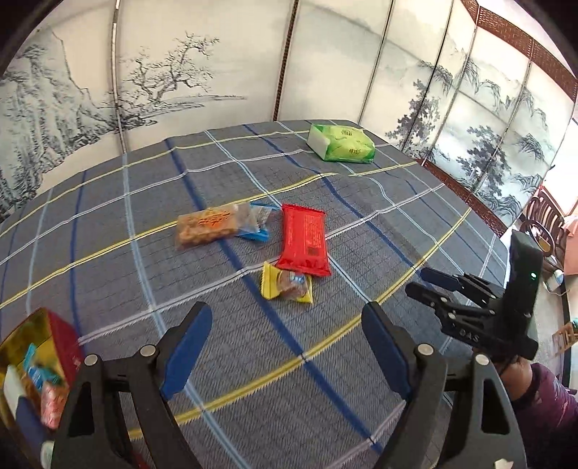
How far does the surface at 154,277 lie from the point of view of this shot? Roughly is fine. In camera coordinates, the surface at 154,277 has a depth of 0.21 m.
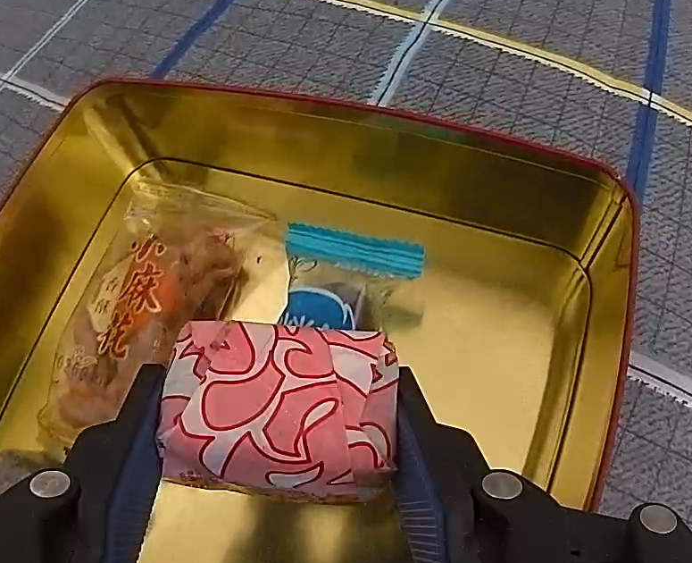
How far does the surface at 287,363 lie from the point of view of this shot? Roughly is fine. In camera coordinates, the surface at 287,363 has a depth of 0.11 m.
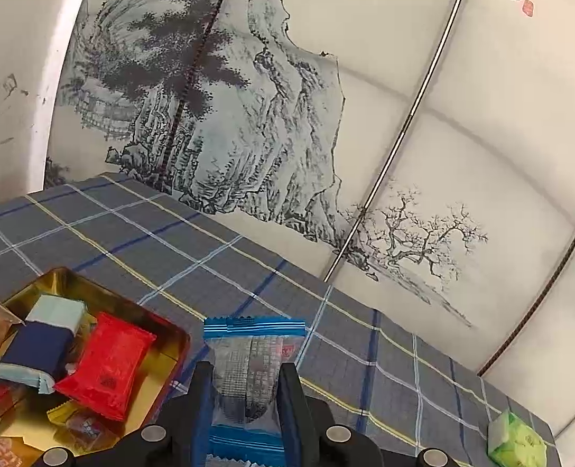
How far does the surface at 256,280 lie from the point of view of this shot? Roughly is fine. In camera coordinates, the surface at 256,280 has a depth of 0.53 m.
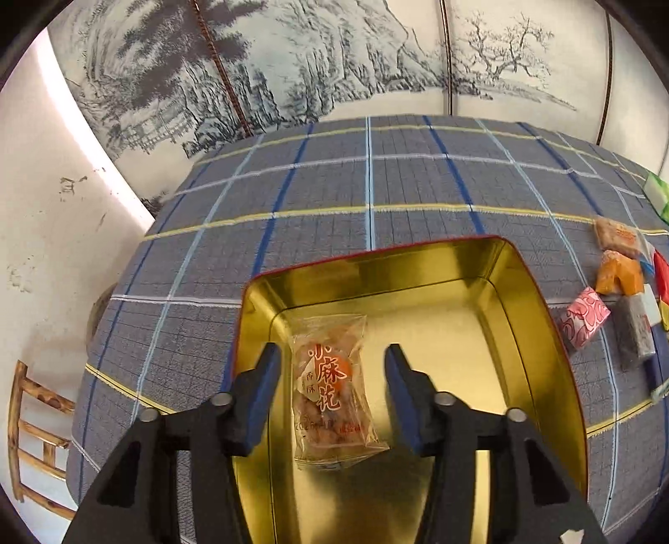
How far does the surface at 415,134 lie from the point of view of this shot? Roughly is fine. In camera coordinates, the surface at 415,134 has a depth of 0.33 m.
